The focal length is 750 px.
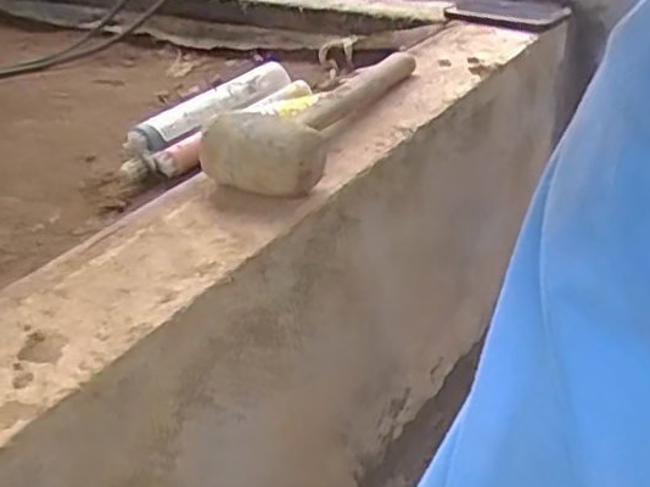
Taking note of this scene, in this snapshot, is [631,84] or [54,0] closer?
[631,84]

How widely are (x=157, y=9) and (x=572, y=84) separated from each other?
0.804 metres

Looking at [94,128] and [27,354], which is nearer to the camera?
[27,354]

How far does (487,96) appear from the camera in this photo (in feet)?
2.885

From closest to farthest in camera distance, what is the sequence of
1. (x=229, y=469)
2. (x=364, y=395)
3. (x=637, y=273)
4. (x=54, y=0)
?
(x=637, y=273) < (x=229, y=469) < (x=364, y=395) < (x=54, y=0)

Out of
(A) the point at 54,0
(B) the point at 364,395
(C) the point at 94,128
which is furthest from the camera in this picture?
(A) the point at 54,0

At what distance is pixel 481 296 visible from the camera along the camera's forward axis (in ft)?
3.288

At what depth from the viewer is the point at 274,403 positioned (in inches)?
25.05

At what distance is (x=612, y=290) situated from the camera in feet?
0.786

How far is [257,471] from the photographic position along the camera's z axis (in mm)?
643

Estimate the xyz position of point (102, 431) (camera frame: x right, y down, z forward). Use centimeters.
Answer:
(-13.7, 11.6, 47.0)

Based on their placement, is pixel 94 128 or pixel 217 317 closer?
pixel 217 317

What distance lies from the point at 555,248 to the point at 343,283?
16.94 inches

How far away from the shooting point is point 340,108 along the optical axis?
73.7 centimetres

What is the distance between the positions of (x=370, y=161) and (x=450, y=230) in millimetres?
236

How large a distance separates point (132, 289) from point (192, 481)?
0.154 m

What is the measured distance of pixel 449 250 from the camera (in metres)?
0.891

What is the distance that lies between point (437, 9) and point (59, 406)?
2.957 ft

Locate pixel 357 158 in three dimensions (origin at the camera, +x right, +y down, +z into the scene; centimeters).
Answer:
(2.9, -7.7, 68.3)

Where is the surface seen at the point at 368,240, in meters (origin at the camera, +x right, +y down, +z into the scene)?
(0.041, -0.003, 0.711)

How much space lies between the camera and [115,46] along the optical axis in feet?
4.719

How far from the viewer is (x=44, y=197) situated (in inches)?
33.93

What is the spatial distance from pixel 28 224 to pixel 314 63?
1.875ft
